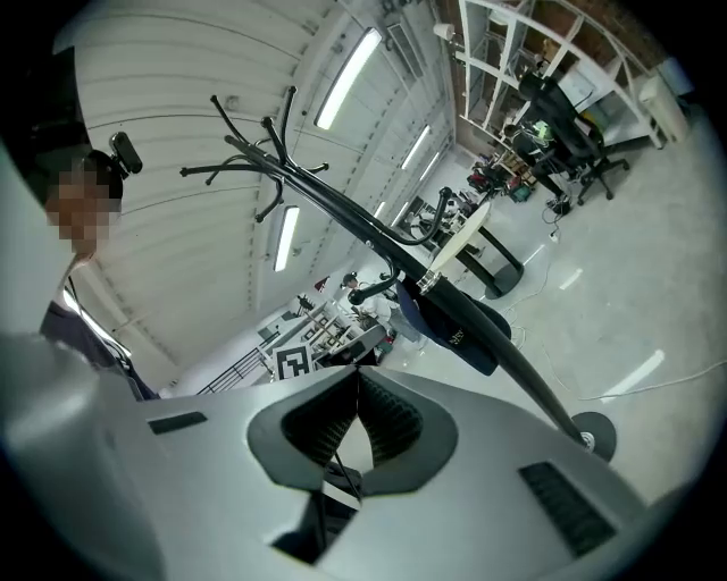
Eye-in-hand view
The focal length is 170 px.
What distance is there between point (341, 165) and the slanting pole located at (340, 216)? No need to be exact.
~306 centimeters

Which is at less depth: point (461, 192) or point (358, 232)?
Point (358, 232) is nearer the lens.

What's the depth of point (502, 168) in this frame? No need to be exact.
It's 319 centimeters away.

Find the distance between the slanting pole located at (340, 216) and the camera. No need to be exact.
The slanting pole located at (340, 216) sits about 31 centimeters away.

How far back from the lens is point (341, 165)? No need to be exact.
That's 264 centimeters.

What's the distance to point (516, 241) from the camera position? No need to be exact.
Approximately 189 centimeters.

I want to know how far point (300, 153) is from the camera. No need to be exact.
Depth: 186 centimeters.

